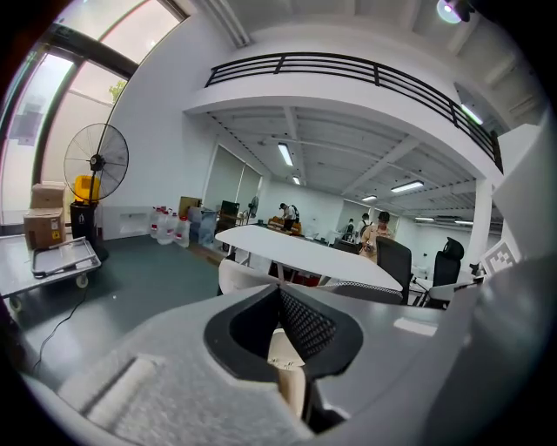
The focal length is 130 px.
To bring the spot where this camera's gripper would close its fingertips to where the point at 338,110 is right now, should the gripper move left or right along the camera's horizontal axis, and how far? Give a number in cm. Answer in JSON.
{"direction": "right", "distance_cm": 76.1}

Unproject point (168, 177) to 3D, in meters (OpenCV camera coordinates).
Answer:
(-2.127, -0.843, 2.061)

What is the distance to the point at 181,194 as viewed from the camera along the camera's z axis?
8.162 feet

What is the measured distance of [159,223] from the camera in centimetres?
166.7

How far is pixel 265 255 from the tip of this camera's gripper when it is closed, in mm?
599

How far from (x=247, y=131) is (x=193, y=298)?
354.9cm

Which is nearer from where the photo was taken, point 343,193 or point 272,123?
point 272,123

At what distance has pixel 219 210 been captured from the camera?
4.033 m

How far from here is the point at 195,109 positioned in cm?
174.8

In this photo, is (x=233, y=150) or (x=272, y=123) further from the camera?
(x=233, y=150)

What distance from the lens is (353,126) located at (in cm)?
179.3

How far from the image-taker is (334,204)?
18.157 feet

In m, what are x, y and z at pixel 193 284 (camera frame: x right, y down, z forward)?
(-0.918, 0.695, 1.213)

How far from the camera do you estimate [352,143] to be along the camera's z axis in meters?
2.277

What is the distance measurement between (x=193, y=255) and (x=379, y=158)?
4073 millimetres

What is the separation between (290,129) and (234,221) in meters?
2.871

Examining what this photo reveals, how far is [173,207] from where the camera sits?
2.372m

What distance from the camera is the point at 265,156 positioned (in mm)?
4534

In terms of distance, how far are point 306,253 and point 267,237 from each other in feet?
1.085

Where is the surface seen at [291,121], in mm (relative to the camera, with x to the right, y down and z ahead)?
(219, -1668, 1909)

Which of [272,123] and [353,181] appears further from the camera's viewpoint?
[353,181]

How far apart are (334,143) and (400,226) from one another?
518.9cm

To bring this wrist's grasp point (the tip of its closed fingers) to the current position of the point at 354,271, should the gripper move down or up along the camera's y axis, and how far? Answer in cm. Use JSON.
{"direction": "down", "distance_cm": 26.4}

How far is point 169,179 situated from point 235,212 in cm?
209.4

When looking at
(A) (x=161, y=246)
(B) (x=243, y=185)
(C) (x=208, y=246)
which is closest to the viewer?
(A) (x=161, y=246)

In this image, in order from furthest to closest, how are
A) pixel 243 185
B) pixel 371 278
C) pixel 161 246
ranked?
1. pixel 243 185
2. pixel 161 246
3. pixel 371 278

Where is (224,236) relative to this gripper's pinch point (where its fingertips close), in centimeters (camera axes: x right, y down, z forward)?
(-33.7, 4.5, 67.3)
